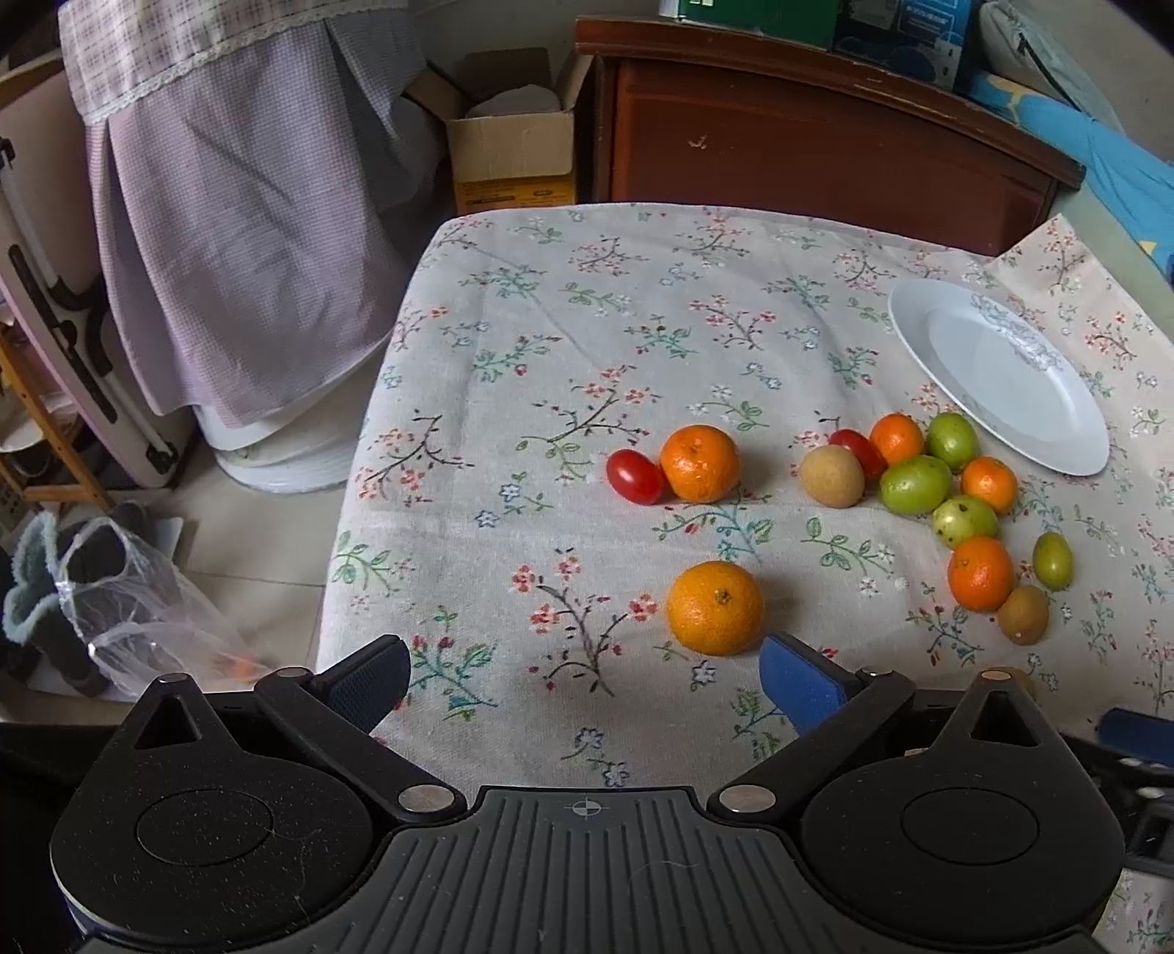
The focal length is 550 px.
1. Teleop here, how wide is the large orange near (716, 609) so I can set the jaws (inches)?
Approx. 1.4 inches.
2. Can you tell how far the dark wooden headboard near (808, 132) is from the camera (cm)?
Approx. 33.4 centimetres.
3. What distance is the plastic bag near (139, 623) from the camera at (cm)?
Approx. 38.4 centimetres.
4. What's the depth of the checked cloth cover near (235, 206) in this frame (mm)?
Approx. 363 millimetres.
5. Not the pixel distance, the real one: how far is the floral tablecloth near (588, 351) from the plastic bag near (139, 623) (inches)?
Approx. 18.9 inches.
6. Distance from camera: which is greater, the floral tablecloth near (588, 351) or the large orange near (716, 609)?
The floral tablecloth.
